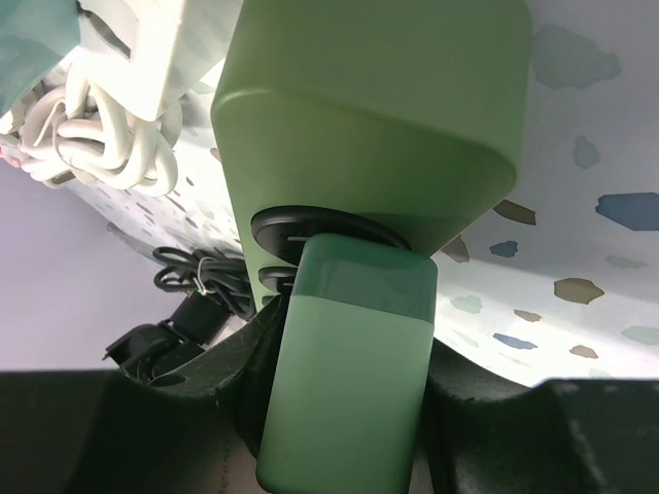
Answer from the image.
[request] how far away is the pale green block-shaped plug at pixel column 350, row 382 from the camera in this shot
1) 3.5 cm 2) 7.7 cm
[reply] 2
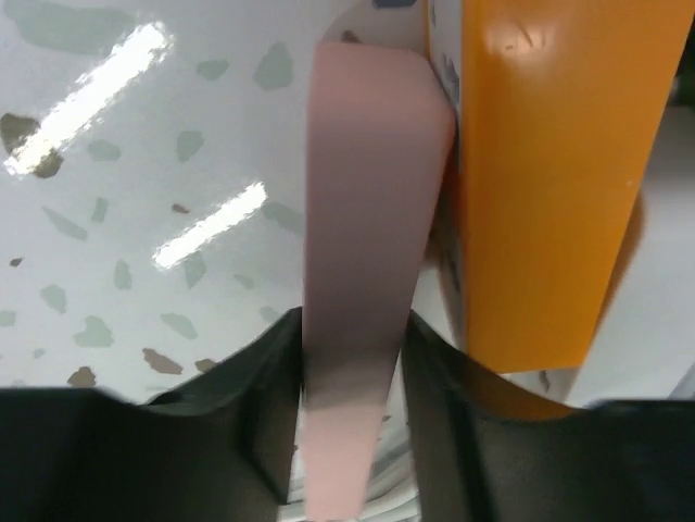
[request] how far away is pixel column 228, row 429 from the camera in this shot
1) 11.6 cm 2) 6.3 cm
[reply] 2
